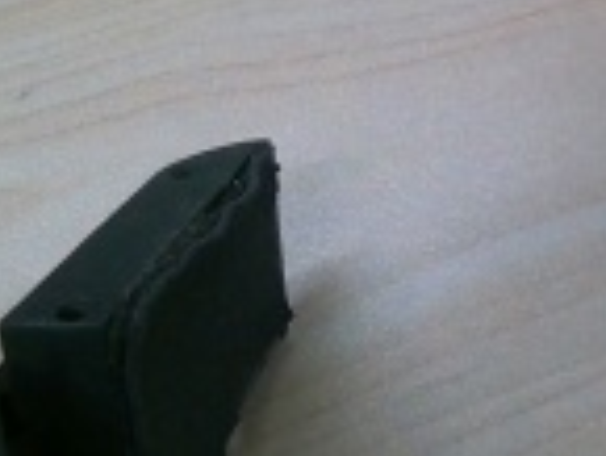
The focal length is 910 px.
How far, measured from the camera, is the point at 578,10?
118 millimetres

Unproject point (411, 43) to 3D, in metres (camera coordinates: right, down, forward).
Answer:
(0.015, -0.025, 0.121)

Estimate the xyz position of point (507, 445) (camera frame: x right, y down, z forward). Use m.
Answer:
(0.022, 0.023, 0.097)

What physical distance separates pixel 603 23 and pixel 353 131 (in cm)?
3.7

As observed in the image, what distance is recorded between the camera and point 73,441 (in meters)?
0.071

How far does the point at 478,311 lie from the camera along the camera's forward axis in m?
0.104

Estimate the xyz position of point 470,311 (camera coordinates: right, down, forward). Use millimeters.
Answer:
(19, 10, 104)

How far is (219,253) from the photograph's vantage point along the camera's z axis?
3.28 inches

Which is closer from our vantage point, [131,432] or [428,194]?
[131,432]

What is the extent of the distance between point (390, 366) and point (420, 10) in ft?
0.163

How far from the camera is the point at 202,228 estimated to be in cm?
8.3

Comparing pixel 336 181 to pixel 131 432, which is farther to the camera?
pixel 336 181

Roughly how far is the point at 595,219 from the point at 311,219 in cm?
3.4

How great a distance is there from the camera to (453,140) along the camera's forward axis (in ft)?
0.373

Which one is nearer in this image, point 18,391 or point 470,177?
point 18,391

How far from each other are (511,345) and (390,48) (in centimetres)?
4.4

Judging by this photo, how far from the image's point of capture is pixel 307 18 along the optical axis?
126mm

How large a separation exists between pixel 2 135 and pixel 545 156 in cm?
6.9

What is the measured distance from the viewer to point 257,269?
3.62 inches

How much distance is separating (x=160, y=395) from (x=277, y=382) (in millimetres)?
33

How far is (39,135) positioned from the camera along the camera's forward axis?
0.126 meters
